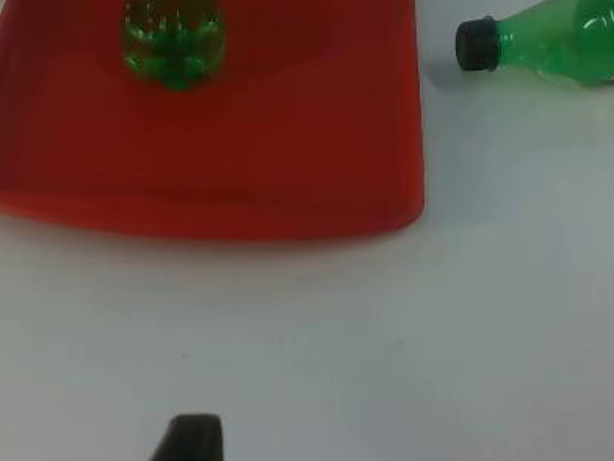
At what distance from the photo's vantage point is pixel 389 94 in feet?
1.877

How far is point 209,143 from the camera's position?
1.764ft

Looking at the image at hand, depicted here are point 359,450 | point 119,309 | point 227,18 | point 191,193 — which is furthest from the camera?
point 227,18

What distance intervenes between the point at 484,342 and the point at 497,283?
38mm

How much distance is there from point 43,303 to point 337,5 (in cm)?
28.3

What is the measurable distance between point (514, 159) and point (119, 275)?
0.759 feet

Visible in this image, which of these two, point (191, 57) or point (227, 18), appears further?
point (227, 18)

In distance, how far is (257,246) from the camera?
497 millimetres

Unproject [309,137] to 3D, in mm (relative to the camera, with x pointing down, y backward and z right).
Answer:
(-53, -546, 1)

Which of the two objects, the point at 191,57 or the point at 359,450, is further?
the point at 191,57

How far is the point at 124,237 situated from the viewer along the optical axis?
494mm

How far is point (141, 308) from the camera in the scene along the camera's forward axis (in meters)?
0.468

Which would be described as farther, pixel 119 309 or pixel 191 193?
pixel 191 193

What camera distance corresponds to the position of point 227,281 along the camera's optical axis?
18.97 inches

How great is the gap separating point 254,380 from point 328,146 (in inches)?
6.10

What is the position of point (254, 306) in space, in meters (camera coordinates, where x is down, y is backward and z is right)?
(0.038, -0.473, -0.026)

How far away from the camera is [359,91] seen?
22.56 inches

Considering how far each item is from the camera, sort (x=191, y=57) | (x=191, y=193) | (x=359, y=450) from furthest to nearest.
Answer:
(x=191, y=57)
(x=191, y=193)
(x=359, y=450)

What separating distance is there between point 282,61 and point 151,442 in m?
0.260

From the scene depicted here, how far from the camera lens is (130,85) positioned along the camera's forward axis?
0.562 meters

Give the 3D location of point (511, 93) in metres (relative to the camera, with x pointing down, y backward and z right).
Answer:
(-0.082, -0.585, 0.122)

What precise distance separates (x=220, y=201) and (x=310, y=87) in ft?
0.371

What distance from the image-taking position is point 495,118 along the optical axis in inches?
22.50
